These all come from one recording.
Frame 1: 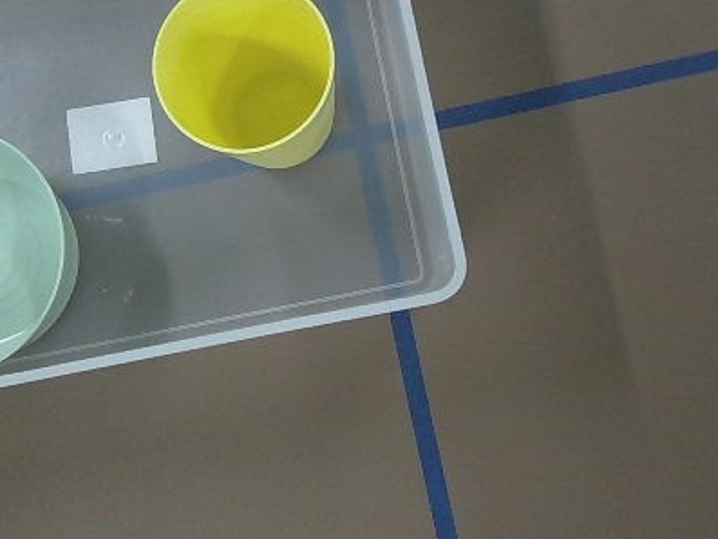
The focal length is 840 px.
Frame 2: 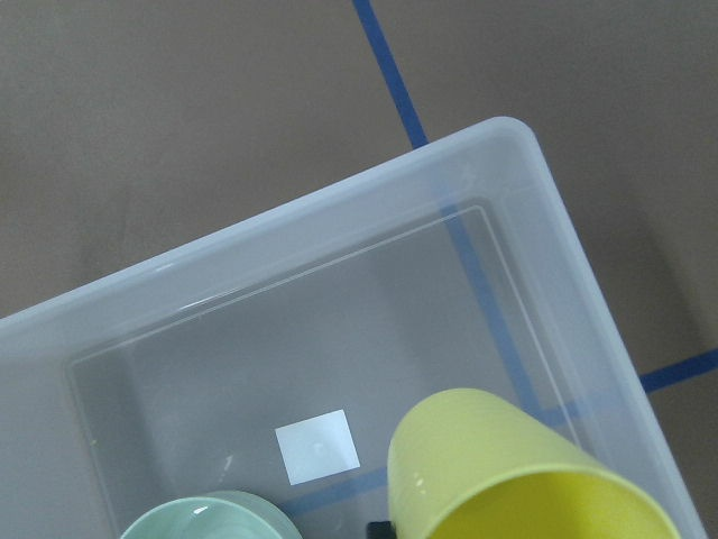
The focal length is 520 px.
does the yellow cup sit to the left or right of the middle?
right

